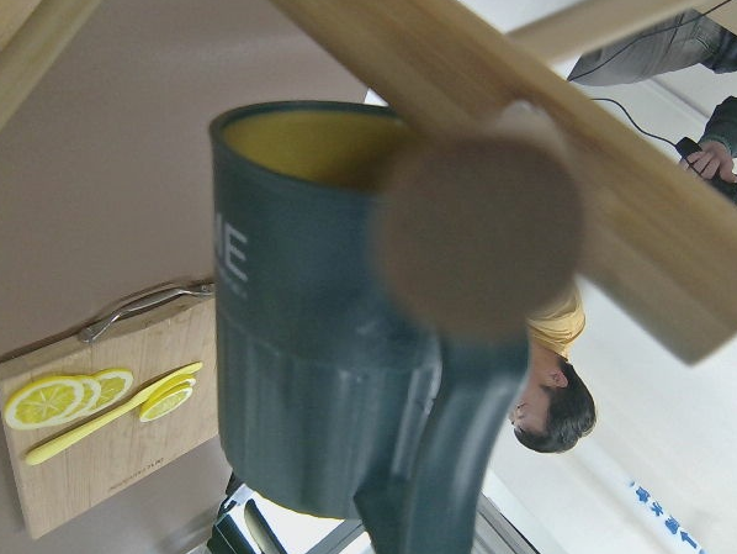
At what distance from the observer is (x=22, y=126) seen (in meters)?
0.304

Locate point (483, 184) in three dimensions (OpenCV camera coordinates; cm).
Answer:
(1.6, -1.3, 8.1)

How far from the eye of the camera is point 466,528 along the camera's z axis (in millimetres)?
110

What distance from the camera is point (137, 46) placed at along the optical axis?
1.036 feet

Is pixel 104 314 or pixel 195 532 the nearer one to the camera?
pixel 104 314

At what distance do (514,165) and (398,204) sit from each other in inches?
0.68

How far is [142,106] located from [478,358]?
0.314 m

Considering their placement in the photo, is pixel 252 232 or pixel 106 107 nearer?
pixel 252 232

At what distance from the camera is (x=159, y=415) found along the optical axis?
607 mm

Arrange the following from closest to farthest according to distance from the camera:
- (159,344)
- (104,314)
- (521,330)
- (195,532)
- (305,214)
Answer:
(521,330)
(305,214)
(104,314)
(159,344)
(195,532)

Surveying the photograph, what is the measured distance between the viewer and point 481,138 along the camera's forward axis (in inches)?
3.18

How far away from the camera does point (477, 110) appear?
0.105 m

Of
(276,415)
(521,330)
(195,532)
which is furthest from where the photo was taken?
(195,532)

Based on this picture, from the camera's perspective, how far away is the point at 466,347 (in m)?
0.098

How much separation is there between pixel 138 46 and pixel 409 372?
0.279 metres

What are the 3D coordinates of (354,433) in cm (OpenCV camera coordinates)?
(-0.3, 3.5, 12.9)

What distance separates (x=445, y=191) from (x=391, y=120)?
0.218ft

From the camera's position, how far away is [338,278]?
4.42 inches

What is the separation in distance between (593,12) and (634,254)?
52 millimetres

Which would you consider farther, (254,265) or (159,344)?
(159,344)

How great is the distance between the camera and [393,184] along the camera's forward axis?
0.086 m

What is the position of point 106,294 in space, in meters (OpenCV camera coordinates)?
(-0.202, 0.013, 0.445)
